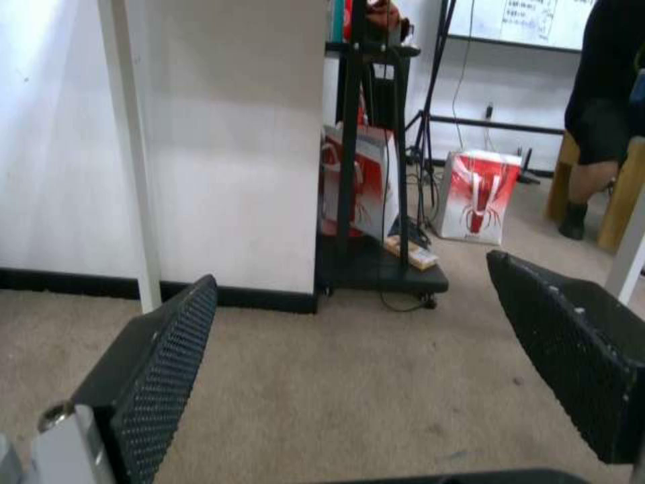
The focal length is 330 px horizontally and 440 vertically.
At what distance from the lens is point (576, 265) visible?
1.432 metres

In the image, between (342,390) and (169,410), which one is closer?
(169,410)

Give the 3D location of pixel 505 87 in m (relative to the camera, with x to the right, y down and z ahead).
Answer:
(1.544, -1.039, 2.744)

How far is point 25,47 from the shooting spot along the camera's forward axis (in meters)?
0.738

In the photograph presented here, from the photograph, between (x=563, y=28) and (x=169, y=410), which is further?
(x=563, y=28)

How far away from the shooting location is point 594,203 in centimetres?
233.3

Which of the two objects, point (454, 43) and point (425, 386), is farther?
point (454, 43)

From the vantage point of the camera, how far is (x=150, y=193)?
84.4cm

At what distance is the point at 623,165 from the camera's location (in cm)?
156.9

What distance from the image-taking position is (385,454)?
622 mm

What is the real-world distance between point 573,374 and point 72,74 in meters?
1.003

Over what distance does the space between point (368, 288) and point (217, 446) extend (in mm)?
561

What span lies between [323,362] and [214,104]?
1.771ft

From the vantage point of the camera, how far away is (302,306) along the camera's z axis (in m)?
0.952

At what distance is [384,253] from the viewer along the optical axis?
113.2 centimetres

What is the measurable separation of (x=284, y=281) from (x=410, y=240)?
0.537 metres

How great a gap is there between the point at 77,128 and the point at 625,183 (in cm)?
224.8

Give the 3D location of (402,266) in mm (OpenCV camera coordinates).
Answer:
(260, 41, 1074)

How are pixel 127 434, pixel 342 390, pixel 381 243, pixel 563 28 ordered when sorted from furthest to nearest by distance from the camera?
1. pixel 563 28
2. pixel 381 243
3. pixel 342 390
4. pixel 127 434

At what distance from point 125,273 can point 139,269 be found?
146mm

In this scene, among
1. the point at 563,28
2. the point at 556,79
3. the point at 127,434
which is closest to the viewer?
the point at 127,434

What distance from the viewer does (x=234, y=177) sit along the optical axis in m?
0.840

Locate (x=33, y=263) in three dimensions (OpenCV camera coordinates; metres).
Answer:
(-0.823, 0.027, 0.911)
